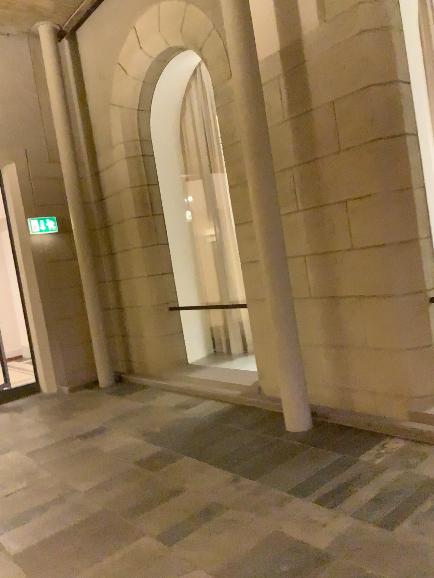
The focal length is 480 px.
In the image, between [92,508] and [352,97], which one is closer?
[92,508]

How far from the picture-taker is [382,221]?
3.65 metres

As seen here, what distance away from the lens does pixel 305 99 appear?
13.1 feet

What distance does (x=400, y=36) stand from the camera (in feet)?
11.5

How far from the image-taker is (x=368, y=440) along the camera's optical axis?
11.3 ft

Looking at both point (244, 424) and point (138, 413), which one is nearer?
point (244, 424)

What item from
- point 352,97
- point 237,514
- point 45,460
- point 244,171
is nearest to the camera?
point 237,514

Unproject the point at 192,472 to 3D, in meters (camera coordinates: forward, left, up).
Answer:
(3.35, 0.17, -1.32)

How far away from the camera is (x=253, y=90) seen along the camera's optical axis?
12.2 feet

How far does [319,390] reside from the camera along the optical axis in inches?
170

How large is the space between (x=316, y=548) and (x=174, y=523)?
0.84 metres

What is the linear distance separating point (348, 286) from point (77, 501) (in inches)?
101

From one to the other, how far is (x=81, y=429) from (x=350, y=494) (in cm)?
285

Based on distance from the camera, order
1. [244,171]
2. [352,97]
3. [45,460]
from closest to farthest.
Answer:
[352,97], [45,460], [244,171]

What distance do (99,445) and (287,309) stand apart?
79.8 inches

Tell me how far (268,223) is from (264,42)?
165 centimetres

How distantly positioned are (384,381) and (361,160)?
174 centimetres

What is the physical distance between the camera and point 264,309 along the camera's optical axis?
4625 mm

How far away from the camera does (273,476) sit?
122 inches

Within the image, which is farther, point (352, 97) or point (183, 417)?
point (183, 417)

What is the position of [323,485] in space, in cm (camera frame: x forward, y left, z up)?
(288, -64, -121)

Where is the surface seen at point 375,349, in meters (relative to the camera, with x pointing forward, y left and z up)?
(3.85, -1.27, -0.54)

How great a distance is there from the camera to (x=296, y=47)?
3963 mm
